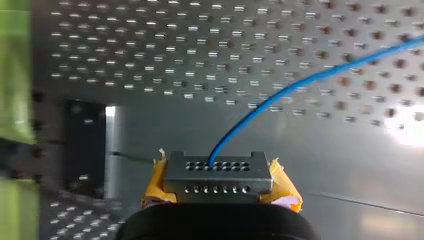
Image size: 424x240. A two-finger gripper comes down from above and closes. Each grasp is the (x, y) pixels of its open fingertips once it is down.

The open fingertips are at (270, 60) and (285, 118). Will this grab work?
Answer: No

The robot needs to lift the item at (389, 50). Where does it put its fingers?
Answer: [[333, 53], [343, 85]]

